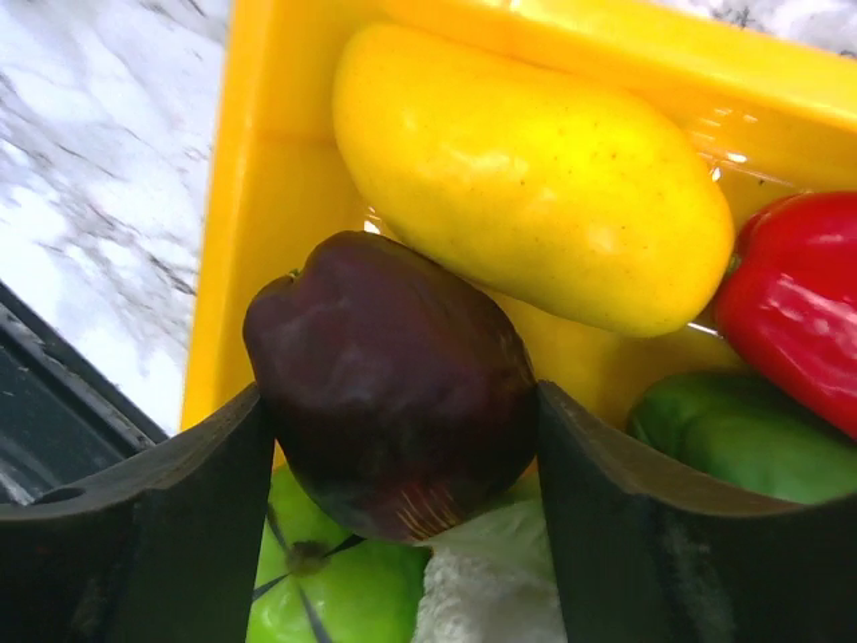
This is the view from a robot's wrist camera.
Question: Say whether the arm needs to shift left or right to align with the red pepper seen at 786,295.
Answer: right

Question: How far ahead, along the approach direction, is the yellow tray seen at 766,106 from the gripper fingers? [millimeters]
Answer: 25

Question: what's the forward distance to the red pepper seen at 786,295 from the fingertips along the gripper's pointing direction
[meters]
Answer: 0.008

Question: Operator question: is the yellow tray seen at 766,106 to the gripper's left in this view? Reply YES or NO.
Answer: NO

